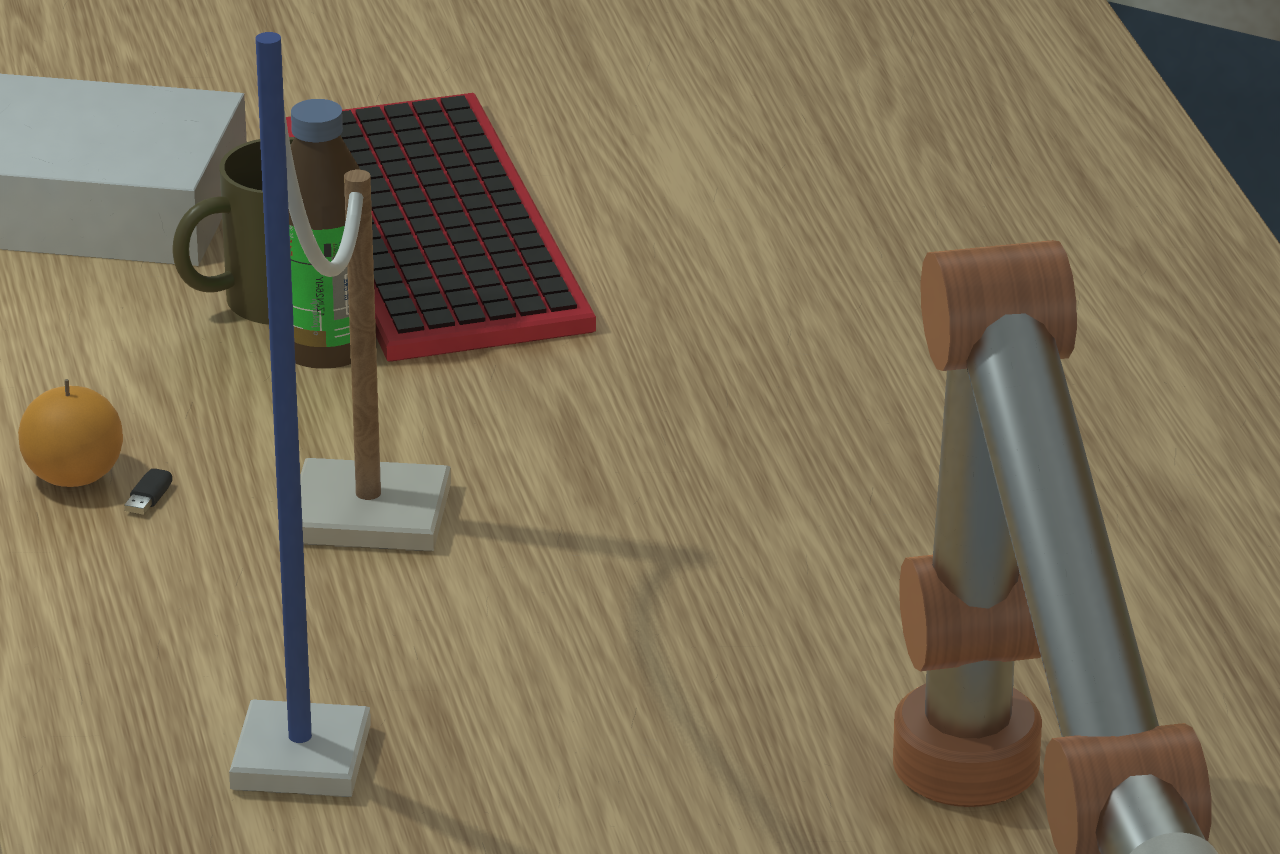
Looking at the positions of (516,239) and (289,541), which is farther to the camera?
(516,239)

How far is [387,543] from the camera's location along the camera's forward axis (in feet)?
8.841

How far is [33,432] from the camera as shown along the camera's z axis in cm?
272.7

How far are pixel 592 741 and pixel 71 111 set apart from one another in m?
0.697

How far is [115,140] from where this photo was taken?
9.833ft

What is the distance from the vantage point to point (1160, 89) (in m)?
3.173

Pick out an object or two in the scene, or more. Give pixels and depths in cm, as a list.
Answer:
- keyboard (456, 234): 297.2 cm

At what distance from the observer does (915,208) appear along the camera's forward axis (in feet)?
9.957

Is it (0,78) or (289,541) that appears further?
(0,78)

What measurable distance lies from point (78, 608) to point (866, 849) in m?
0.481

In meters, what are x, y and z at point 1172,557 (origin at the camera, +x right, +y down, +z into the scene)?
(0.300, 0.073, 2.692)

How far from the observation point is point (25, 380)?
9.369ft

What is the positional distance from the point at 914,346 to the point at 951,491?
49.5 centimetres

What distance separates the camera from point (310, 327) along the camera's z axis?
2.853m

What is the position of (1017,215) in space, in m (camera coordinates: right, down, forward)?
(0.239, -0.134, 3.027)

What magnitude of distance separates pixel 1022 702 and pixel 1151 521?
24.9 cm

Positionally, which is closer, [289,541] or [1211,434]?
[289,541]

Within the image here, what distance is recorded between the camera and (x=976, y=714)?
247.5cm
